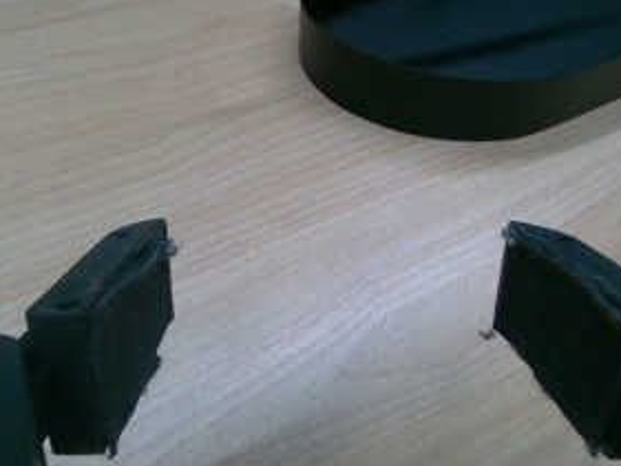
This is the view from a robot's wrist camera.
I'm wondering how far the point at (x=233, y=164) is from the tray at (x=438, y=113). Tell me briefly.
It comes to 3.5 inches.
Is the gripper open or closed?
Open
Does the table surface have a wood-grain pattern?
Yes, the table surface has a wood-grain pattern.
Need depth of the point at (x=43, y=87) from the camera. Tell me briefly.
Somewhere near 9.0 inches.
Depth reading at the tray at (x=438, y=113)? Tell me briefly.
Its depth is about 8.1 inches.
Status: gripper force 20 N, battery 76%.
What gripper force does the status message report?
The reported gripper force is 20 N.
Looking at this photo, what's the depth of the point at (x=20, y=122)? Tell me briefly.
Looks like 8.3 inches.
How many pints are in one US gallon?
8 pints
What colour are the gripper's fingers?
Black
